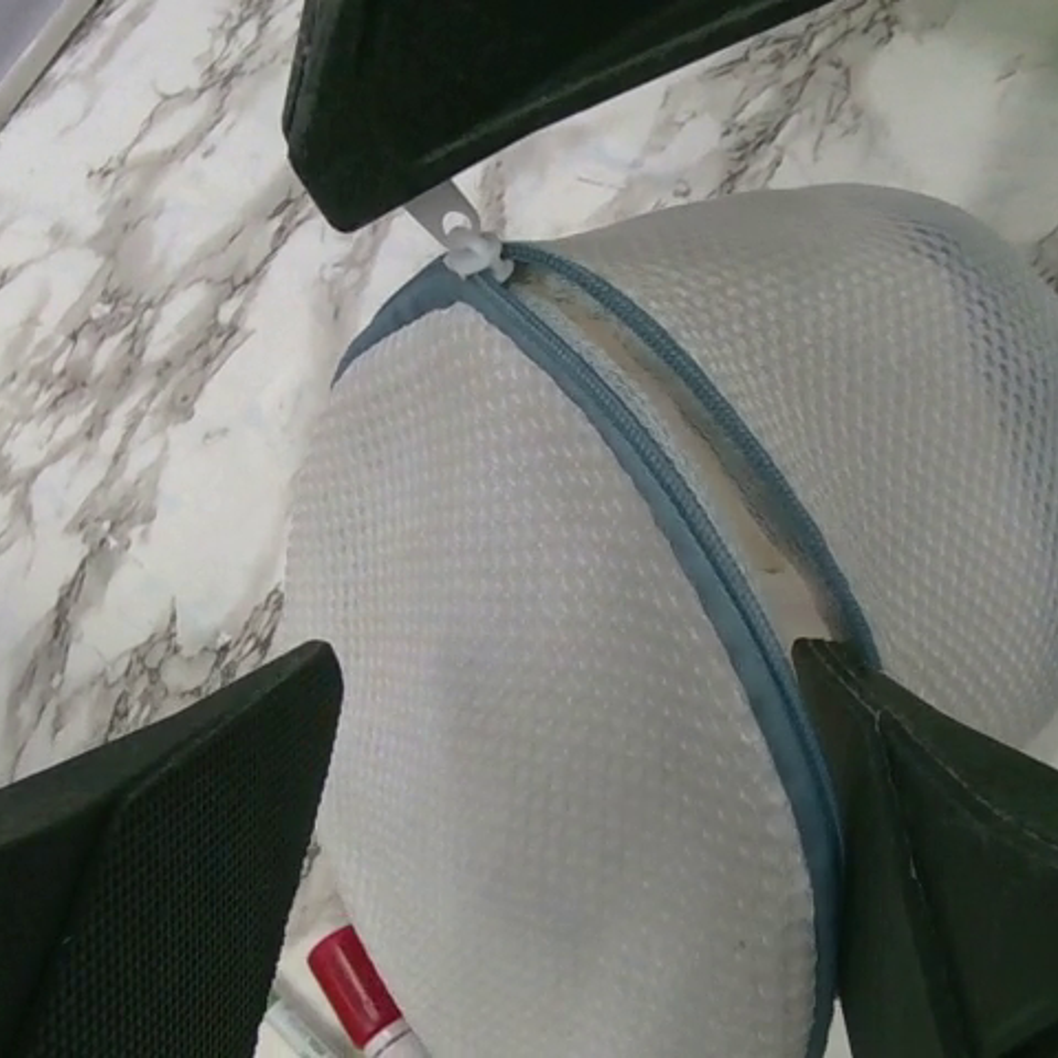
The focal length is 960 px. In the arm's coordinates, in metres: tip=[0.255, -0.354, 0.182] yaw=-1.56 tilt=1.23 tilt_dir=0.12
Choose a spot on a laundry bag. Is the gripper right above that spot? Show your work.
Laundry bag: pixel (547, 728)
Where the gripper would land: (561, 659)
Offset right in the image ≈ -0.005 m
Offset up in the image ≈ -0.009 m
Image right, in the arm's axes = (cos(yaw), sin(yaw)) = (cos(-1.56), sin(-1.56)) = (0.011, -1.000)
Image up, in the arm's axes = (-sin(yaw), cos(yaw)) = (1.000, 0.011)
Move = offset right · image right + offset up · image up = -0.005 · (0.011, -1.000) + (-0.009) · (1.000, 0.011) = (-0.009, 0.005) m
Goal = tip + move = (0.255, -0.354) + (-0.009, 0.005) = (0.246, -0.349) m
Distance to move = √((-0.009)² + 0.005²) = 0.010 m
Lined up (within 0.02 m)? 0.010 < 0.02, so yes
